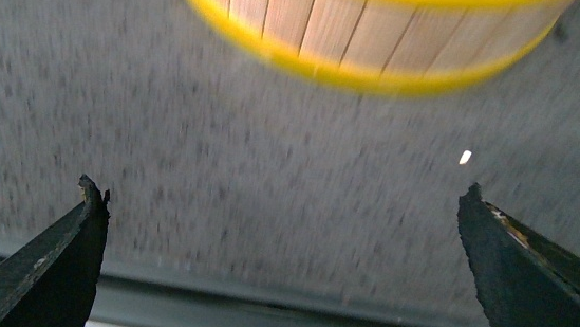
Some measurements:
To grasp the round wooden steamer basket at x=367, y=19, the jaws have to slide right.
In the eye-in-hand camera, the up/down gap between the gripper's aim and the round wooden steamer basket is twenty-three millimetres up.
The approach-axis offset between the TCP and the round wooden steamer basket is seventy-seven millimetres.
